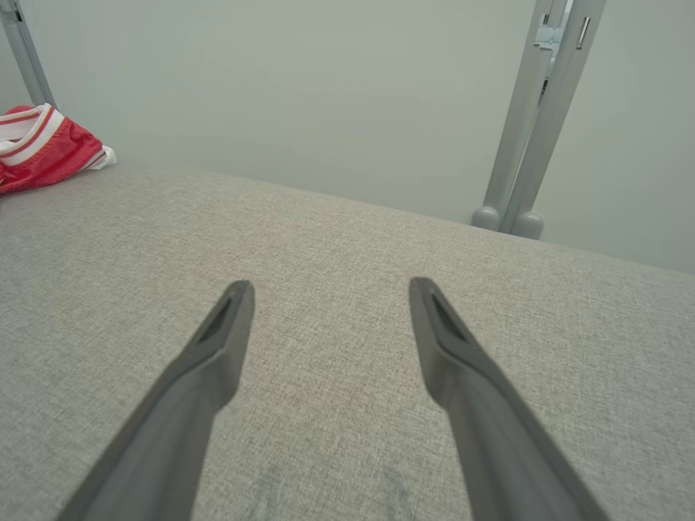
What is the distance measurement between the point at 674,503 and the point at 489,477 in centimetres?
14.4

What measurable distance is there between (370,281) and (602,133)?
430 mm

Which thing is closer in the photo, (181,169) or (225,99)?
(181,169)

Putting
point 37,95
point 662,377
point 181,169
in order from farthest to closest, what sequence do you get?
point 37,95 → point 181,169 → point 662,377

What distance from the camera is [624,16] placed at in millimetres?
434

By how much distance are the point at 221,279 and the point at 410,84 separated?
430 millimetres

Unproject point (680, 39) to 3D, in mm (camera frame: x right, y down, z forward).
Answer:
(359, -238, 426)

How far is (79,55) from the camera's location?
2.302 ft

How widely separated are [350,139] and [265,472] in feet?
1.771

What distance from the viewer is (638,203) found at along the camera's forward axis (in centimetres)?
52.3

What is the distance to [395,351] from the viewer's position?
19.8 cm

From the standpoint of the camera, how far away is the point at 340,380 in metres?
0.181

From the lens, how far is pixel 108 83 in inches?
28.07

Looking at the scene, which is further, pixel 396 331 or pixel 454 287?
pixel 454 287

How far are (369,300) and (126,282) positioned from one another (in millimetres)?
149

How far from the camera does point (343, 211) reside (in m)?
0.328

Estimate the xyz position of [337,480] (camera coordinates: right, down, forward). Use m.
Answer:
(-0.004, 0.083, 0.145)

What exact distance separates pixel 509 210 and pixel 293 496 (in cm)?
53.7

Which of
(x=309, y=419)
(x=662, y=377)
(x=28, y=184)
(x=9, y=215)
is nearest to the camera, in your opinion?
(x=309, y=419)

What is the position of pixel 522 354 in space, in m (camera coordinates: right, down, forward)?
(0.089, 0.048, 0.204)

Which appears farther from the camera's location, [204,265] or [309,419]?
[204,265]

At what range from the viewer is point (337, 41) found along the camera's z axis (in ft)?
1.771

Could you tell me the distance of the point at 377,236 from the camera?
291 mm
